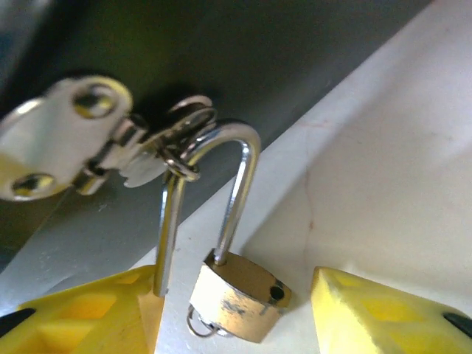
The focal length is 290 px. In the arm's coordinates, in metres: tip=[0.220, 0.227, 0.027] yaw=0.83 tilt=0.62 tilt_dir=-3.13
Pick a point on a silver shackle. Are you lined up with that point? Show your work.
Silver shackle: pixel (217, 133)
Spot straight below the gripper: (238, 280)
Error right in the picture ≈ 0.009 m, after correcting for the viewing angle (in raw pixels, the point is left of the landing spot)
Error up in the picture ≈ 0.043 m
Picture right, in the arm's axes = (cos(yaw), sin(yaw)) = (cos(0.83), sin(0.83)) = (0.675, 0.738)
Picture up, in the arm's axes = (-sin(yaw), cos(yaw)) = (-0.738, 0.675)
Move = error right × picture right + error up × picture up = 0.009 × (0.675, 0.738) + 0.043 × (-0.738, 0.675) = (-0.026, 0.036) m
Goal = tip + move = (0.220, 0.227) + (-0.026, 0.036) = (0.194, 0.263) m
Distance to move = √((-0.026)² + 0.036²) = 0.044 m
Lined up (within 0.02 m)? 0.044 ≥ 0.02, so no
